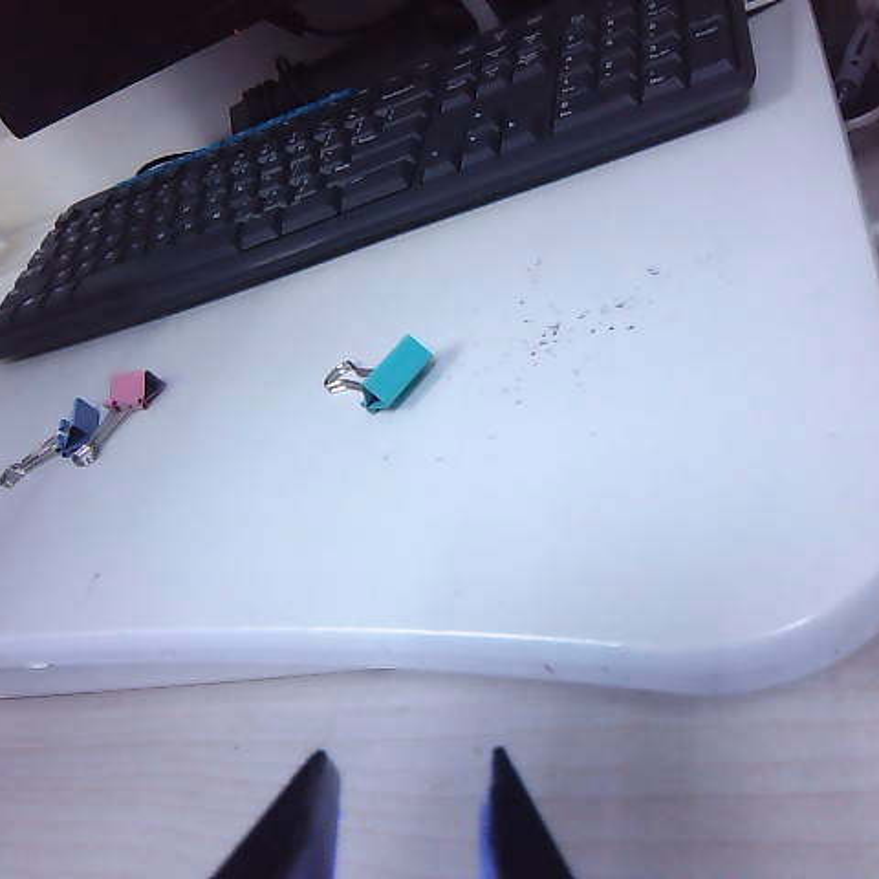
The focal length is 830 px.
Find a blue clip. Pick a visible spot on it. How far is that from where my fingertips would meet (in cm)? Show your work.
Where the fingertips would meet: at (416, 760), depth ≈ 9.6 cm
Blue clip: at (74, 431), depth ≈ 36.3 cm
Ahead = object depth − fingertip depth = 36.3 − 9.6 = 26.7 cm
Right of the fingertips ≈ -17.3 cm
Down from the fingertips ≈ -3.9 cm
Total distance = √(ahead² + right² + down²) = √(26.7² + (-17.3)² + (-3.9)²) = 32.1 cm
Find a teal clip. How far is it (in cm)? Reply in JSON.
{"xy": [383, 385], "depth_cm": 27.8}
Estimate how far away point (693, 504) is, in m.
0.202
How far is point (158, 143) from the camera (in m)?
0.657
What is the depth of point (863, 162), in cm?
37.4
